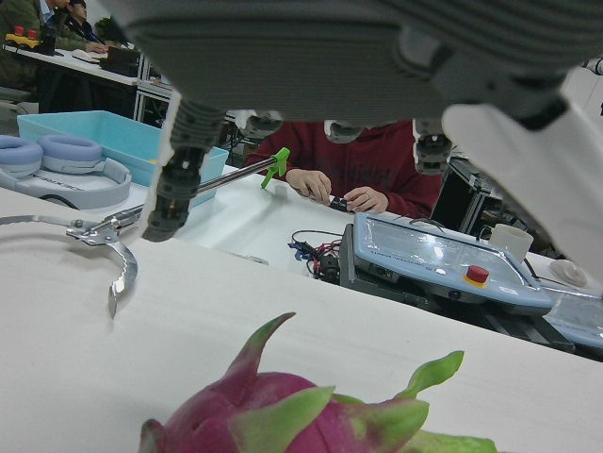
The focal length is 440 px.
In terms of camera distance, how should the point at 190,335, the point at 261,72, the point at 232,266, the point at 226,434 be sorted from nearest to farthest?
the point at 261,72 → the point at 226,434 → the point at 190,335 → the point at 232,266

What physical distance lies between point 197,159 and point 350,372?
12.19 inches

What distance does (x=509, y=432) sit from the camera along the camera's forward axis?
1.230ft

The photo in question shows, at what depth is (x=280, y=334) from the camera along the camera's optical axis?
0.419 metres

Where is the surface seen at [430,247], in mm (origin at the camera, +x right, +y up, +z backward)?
(212, -38, -727)

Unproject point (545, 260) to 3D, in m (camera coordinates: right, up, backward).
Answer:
(0.656, -0.097, -1.175)

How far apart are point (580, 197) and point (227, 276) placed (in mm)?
440

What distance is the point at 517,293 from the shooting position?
62.5 centimetres

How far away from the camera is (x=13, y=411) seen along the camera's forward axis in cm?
27.2

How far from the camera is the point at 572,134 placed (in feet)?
0.253

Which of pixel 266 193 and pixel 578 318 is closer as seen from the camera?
pixel 578 318

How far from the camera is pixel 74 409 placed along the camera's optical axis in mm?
285

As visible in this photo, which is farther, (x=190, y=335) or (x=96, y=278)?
(x=96, y=278)

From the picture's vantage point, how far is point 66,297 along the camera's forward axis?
386 millimetres

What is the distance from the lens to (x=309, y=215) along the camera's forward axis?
1.012m

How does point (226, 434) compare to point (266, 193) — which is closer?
point (226, 434)

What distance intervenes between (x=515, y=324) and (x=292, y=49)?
0.648m

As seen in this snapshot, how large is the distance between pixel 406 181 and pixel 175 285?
1.022m

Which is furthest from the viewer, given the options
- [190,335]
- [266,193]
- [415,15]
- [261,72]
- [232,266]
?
[266,193]

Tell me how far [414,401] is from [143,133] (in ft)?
2.909

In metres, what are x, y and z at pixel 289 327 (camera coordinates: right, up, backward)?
(-0.013, -0.102, -0.434)

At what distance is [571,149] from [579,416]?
0.457 meters

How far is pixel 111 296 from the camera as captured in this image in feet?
1.265
